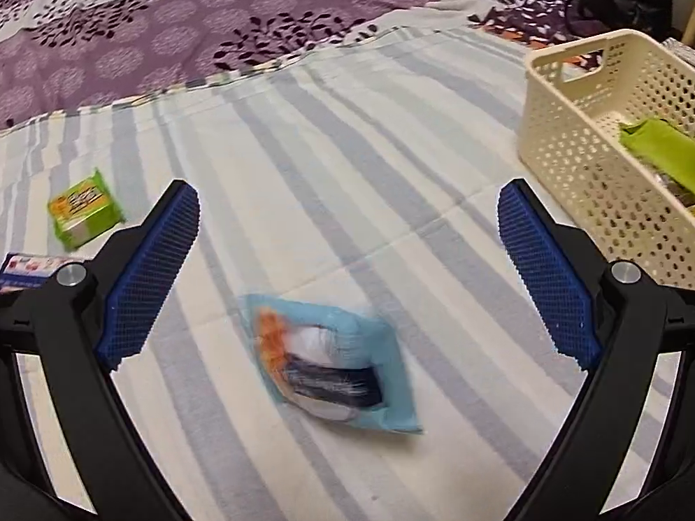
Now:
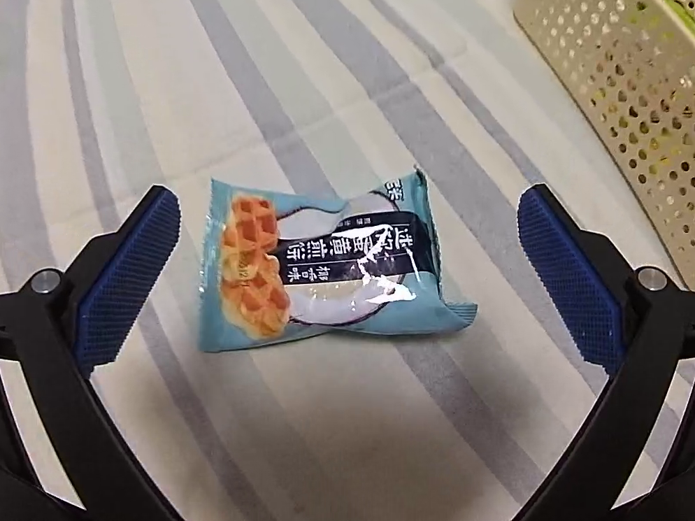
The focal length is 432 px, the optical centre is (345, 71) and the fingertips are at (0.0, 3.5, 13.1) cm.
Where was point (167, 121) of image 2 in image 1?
[273, 256]
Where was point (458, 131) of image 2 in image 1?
[477, 247]
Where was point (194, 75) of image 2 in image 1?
[288, 225]
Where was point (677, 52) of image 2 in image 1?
[635, 174]
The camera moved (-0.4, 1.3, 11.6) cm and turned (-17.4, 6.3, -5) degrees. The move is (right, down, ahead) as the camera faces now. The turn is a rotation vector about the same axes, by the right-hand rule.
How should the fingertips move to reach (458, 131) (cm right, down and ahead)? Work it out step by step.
In image 1: (477, 247)
Lens distortion: too large to triangulate
Depth ≈ 23.8 cm
Right of the camera ≈ 6.4 cm
Down from the camera ≈ 3.4 cm
Offset = (right, down, depth) − fingertips = (6.4, 3.4, 23.8) − (0.0, 3.5, 13.1) = (6.4, -0.1, 10.7) cm
Between the fingers? no
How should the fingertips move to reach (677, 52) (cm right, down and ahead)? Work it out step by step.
In image 1: (635, 174)
Lens distortion: too large to triangulate
Depth ≈ 17.1 cm
Right of the camera ≈ 16.9 cm
Down from the camera ≈ -1.0 cm
Offset = (right, down, depth) − fingertips = (16.9, -1.0, 17.1) − (0.0, 3.5, 13.1) = (16.9, -4.5, 4.0) cm
Between the fingers? no
